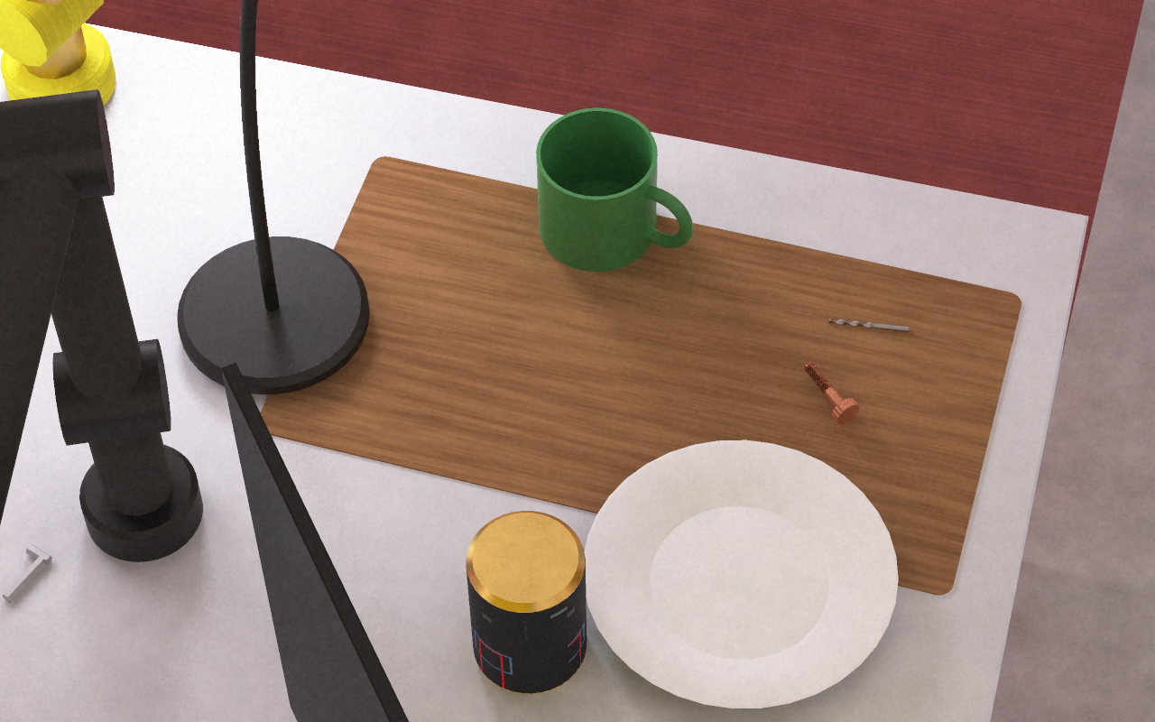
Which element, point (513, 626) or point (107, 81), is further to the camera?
point (107, 81)

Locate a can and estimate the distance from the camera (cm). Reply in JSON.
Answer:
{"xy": [527, 601], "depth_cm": 159.4}

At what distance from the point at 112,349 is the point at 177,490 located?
0.594 feet

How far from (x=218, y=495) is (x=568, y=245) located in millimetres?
309

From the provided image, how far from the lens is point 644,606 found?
1709 mm

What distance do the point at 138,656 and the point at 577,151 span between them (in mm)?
491

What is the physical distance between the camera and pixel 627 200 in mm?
1830

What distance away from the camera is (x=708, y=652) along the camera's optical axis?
169.2 cm

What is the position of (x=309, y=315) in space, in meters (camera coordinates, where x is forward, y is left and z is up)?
(1.842, 0.189, 0.032)

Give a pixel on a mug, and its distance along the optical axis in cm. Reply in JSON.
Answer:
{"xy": [597, 170], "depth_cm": 192.1}

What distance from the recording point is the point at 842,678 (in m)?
1.662

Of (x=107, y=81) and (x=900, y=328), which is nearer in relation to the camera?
(x=900, y=328)

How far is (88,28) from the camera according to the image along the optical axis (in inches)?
78.29

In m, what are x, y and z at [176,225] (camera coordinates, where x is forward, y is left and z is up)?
(1.917, 0.295, 0.100)

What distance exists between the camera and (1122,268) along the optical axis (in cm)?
298.3

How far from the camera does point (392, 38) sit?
2.325 metres

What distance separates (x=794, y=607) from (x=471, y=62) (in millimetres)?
783

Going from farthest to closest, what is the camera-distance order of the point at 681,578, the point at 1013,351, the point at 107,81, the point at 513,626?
the point at 107,81 > the point at 1013,351 > the point at 681,578 > the point at 513,626

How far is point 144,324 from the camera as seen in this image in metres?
1.863
